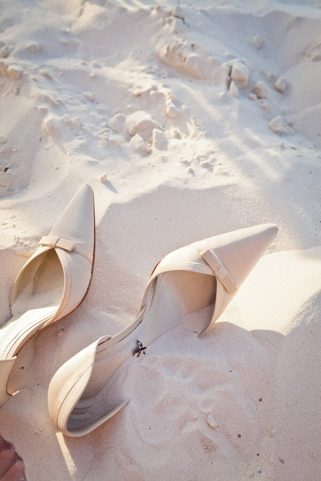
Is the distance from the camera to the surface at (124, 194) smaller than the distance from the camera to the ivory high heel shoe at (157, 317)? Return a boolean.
false
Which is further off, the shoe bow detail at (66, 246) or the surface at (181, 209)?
That would be the surface at (181, 209).
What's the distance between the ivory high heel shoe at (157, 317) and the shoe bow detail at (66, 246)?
The distance is about 103 mm.
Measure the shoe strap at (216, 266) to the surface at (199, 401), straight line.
About 110 mm apart.
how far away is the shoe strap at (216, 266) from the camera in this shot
376 mm or so.
